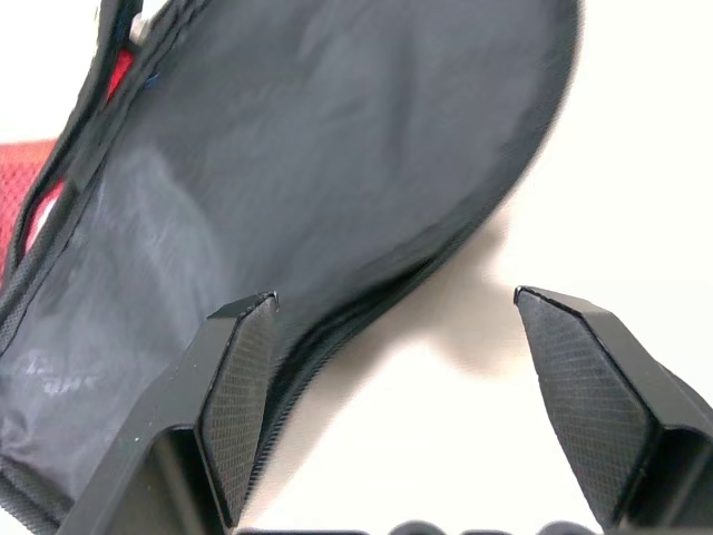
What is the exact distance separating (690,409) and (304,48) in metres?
0.179

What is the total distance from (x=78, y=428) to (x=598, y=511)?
0.568 ft

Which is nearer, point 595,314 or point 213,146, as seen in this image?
point 595,314

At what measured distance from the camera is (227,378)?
0.071m

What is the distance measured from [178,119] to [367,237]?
10.3 cm

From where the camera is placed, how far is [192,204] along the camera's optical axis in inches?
7.00

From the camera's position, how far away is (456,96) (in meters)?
0.161

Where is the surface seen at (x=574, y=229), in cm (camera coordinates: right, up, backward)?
(7.4, 1.3, -14.5)

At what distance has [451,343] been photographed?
0.145m

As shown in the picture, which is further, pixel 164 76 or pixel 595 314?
pixel 164 76

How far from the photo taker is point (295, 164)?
17.3 centimetres

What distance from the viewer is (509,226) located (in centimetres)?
15.1

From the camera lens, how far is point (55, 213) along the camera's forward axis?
0.188m

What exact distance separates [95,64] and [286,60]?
0.086 meters

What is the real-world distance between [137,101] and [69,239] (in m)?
0.068

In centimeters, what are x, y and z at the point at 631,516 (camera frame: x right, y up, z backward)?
(4.3, -3.8, -6.7)

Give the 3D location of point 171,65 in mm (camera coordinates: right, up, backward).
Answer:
(-82, 92, -199)

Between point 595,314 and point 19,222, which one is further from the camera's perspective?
point 19,222

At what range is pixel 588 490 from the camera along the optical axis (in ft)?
0.249

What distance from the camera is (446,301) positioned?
0.148m

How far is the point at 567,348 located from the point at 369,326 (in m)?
0.078
